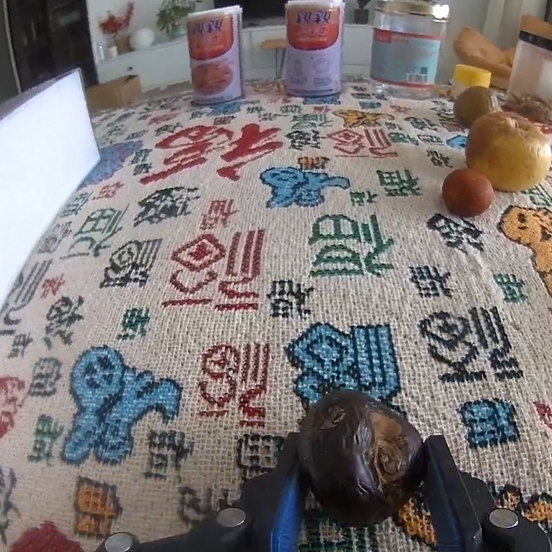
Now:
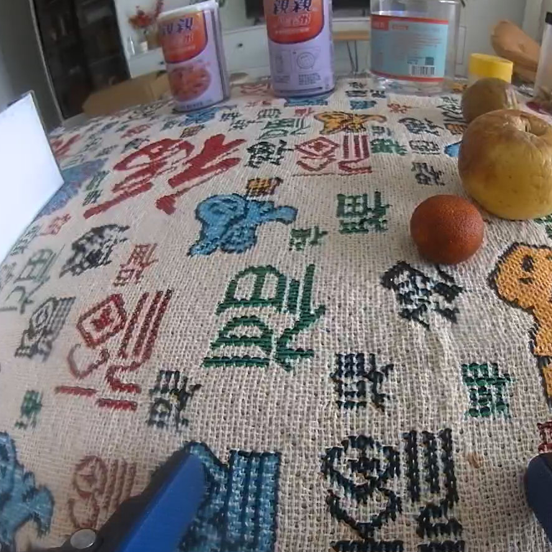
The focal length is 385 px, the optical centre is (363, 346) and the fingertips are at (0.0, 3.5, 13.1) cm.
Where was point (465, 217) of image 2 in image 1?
[483, 184]
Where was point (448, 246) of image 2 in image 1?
[473, 202]
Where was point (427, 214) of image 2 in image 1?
[456, 181]
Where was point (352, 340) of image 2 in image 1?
[418, 259]
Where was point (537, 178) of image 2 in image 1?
[527, 160]
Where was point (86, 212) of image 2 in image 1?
[141, 179]
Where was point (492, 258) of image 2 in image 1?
[497, 214]
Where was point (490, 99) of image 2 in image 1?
[479, 104]
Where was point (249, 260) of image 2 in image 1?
[323, 211]
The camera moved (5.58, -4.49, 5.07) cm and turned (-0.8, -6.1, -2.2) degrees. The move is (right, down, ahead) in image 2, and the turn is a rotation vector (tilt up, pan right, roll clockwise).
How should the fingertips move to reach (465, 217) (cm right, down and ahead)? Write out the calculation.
Match in image 1: (483, 184)
Lens distortion: too large to triangulate
Depth ≈ 14.9 cm
Right of the camera ≈ 4.3 cm
Down from the camera ≈ -5.3 cm
Offset = (right, down, depth) - fingertips = (4.3, -5.3, 14.9) - (0.0, 3.5, 13.1) = (4.3, -8.8, 1.8) cm
If I closed now, would that point be between the fingertips? no
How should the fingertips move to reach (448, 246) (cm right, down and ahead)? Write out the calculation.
Match in image 1: (473, 202)
Lens distortion: too large to triangulate
Depth ≈ 15.2 cm
Right of the camera ≈ 3.5 cm
Down from the camera ≈ -4.1 cm
Offset = (right, down, depth) - fingertips = (3.5, -4.1, 15.2) - (0.0, 3.5, 13.1) = (3.5, -7.6, 2.1) cm
If I closed now, would that point be between the fingertips? no
